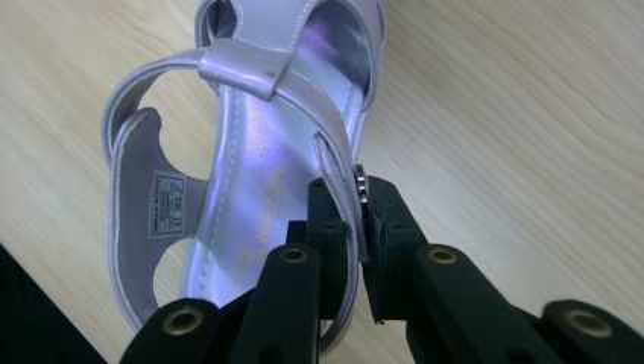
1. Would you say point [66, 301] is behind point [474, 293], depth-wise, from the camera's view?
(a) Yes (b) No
(a) Yes
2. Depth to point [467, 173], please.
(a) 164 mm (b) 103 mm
(a) 164 mm
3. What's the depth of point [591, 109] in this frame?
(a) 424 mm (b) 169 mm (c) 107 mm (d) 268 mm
(b) 169 mm
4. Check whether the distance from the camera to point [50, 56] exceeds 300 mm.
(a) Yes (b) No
(b) No
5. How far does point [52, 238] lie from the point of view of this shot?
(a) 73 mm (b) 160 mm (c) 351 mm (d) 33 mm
(b) 160 mm
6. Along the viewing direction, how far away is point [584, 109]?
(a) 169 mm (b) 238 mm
(a) 169 mm
